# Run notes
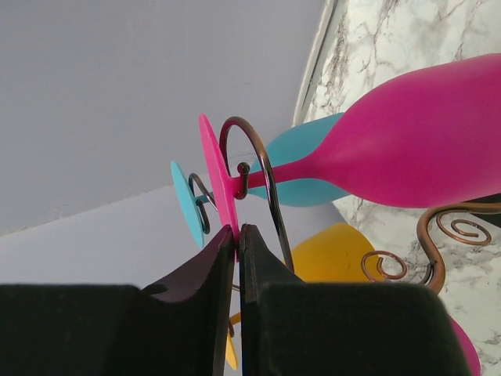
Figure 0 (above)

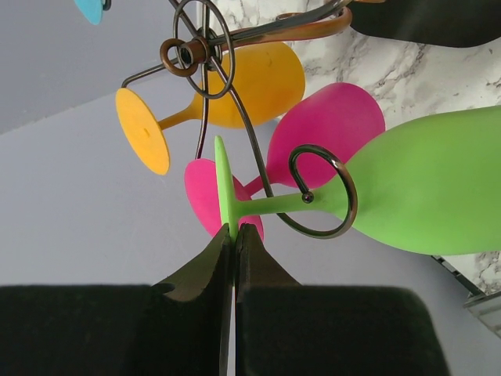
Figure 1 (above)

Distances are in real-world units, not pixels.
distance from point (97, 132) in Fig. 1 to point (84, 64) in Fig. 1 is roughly 12.5 centimeters
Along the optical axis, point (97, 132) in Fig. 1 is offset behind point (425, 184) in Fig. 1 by 42.5 centimeters.
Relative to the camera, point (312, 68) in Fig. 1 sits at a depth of 50.5 centimeters.
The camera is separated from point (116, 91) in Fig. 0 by 46.3 centimeters.
